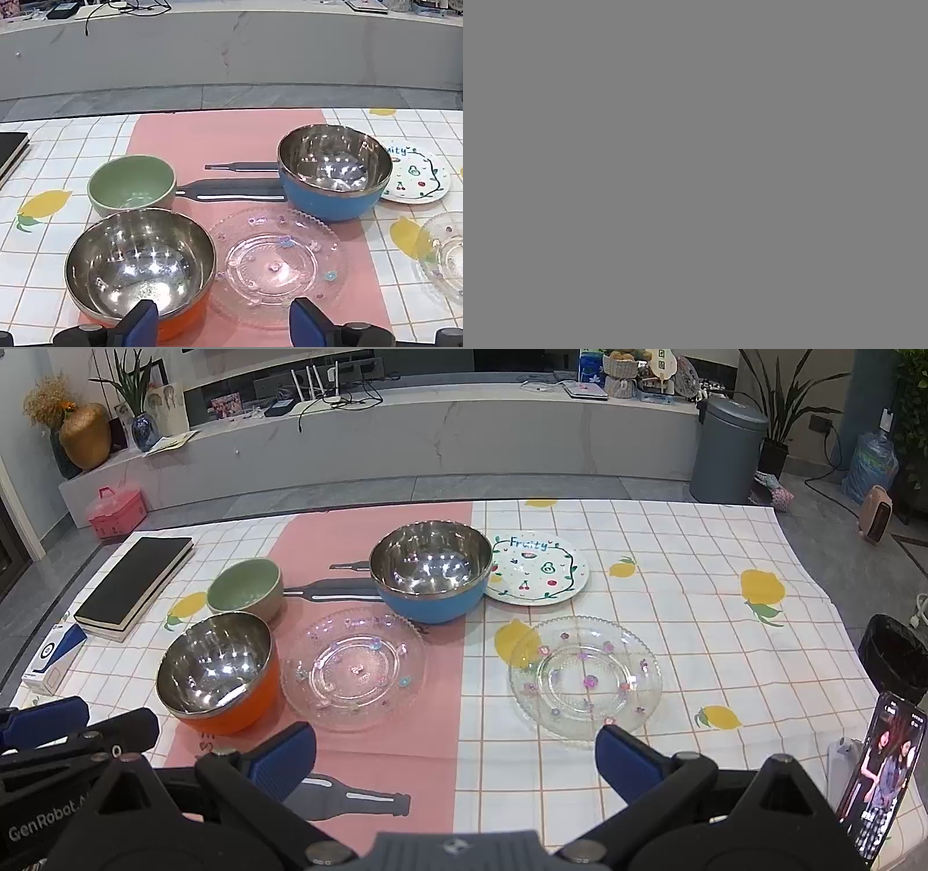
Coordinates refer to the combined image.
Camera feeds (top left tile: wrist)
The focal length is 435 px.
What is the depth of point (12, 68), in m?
1.553
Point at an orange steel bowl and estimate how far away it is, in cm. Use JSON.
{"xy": [138, 267], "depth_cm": 38.6}
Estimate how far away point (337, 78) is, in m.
1.611
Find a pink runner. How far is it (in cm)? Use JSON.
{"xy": [232, 142], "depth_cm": 60.4}
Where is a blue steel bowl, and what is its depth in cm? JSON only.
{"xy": [334, 172], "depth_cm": 48.0}
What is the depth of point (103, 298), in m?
0.357
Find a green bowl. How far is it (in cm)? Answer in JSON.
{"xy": [132, 186], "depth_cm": 49.4}
